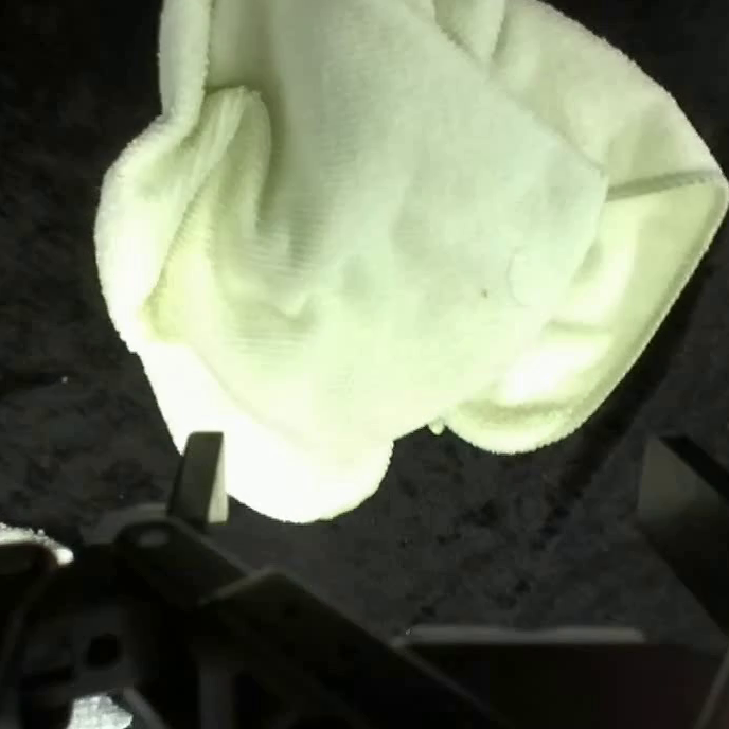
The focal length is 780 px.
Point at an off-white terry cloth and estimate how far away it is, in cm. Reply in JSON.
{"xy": [415, 195], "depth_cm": 21.7}
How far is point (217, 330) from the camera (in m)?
0.24
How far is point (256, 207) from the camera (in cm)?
22.2
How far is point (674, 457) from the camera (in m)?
0.15
